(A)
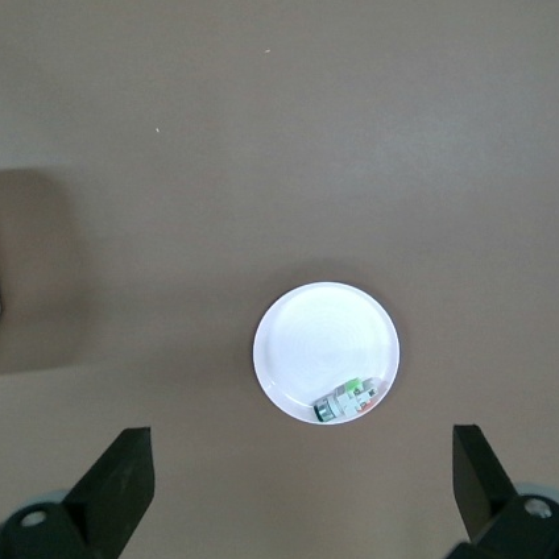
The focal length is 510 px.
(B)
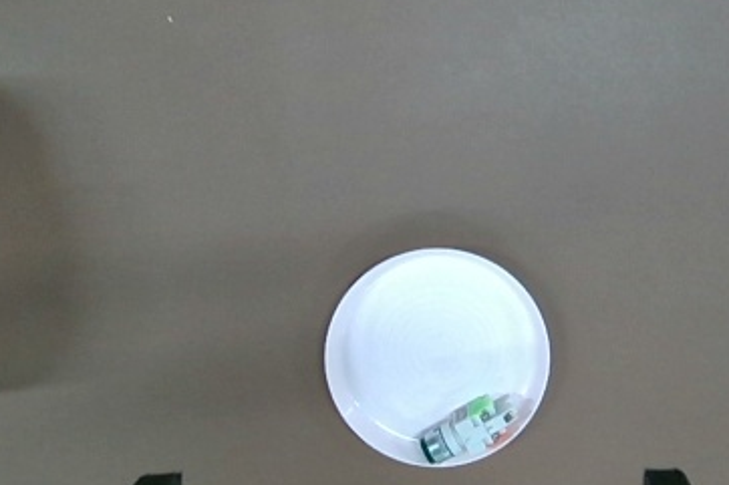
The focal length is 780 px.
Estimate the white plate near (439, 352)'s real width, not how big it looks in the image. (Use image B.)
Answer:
18.7 centimetres
